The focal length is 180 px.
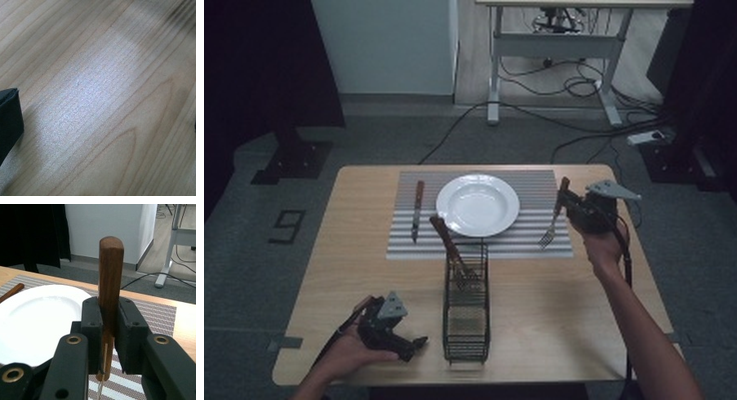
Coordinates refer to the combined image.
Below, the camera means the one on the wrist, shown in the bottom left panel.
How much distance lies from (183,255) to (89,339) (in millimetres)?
2278

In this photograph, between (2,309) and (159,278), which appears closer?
(2,309)

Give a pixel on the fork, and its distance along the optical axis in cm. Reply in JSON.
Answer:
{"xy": [110, 291], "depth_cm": 9.0}

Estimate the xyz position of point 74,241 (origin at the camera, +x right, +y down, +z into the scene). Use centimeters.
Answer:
(-26.1, -67.7, 196.2)

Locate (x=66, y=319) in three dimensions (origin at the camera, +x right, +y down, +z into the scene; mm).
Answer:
(-63, 35, 352)

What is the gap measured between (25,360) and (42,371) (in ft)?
0.71

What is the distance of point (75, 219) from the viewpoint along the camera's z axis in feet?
5.90

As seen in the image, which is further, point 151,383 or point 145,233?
point 145,233

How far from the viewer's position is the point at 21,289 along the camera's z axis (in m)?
0.46

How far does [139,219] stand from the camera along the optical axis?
1.56 meters

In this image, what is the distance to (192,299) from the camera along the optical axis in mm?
1441

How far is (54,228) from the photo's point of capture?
132.9 cm

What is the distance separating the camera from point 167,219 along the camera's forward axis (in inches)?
130.56

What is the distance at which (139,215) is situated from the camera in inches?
60.52

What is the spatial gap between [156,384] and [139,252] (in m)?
1.84

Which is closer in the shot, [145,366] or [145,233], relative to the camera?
[145,366]

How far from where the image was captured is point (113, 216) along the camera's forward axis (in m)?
1.63

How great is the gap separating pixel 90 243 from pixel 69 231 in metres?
0.26
